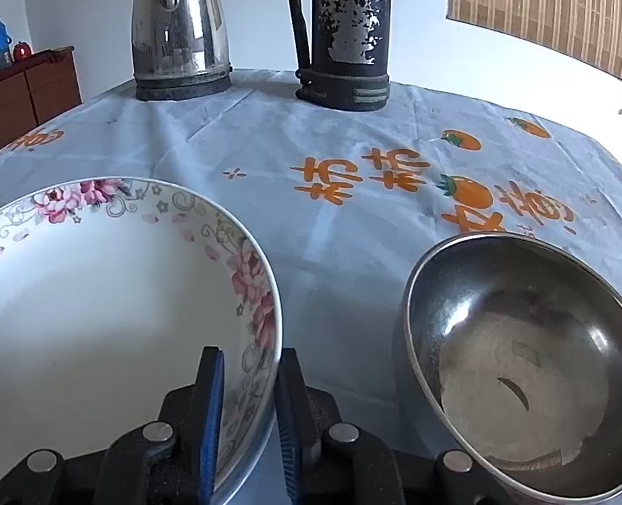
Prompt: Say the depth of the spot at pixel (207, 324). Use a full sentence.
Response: The distance between the lens and the spot at pixel (207, 324) is 14.7 cm.

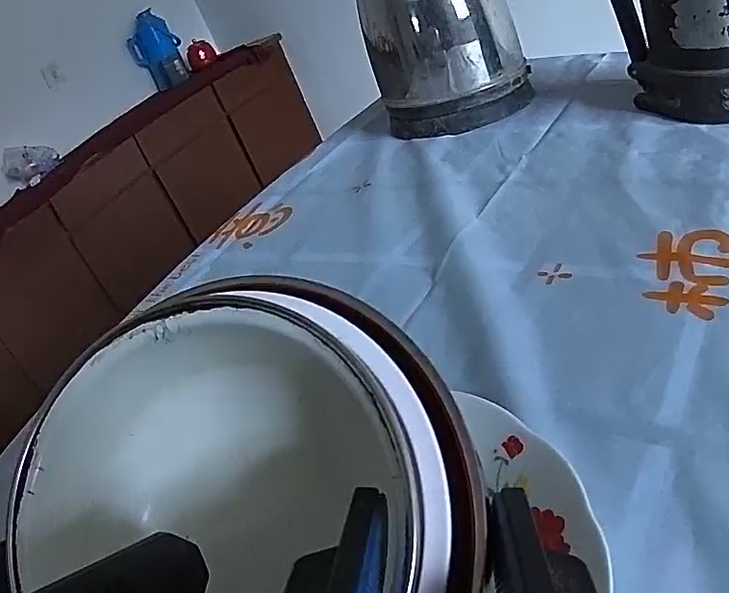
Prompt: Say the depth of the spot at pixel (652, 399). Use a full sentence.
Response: The distance between the lens and the spot at pixel (652, 399) is 23.5 cm.

